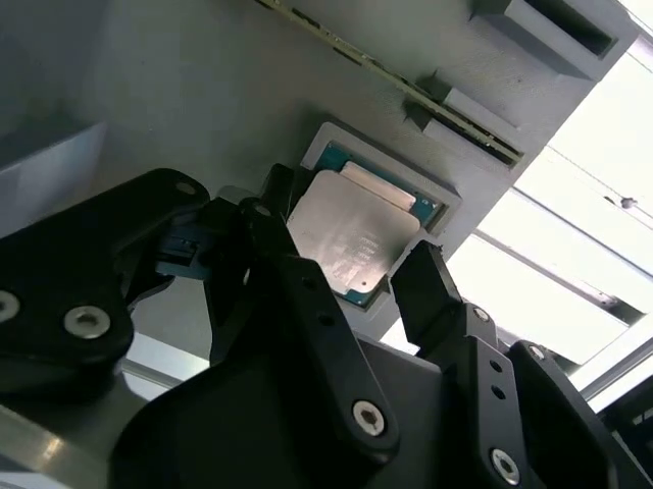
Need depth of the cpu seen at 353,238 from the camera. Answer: 0.148 m
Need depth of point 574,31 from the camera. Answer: 0.110 m
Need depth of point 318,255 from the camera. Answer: 0.152 m
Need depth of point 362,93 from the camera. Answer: 0.137 m
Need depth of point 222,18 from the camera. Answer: 0.127 m
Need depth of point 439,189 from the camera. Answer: 0.142 m
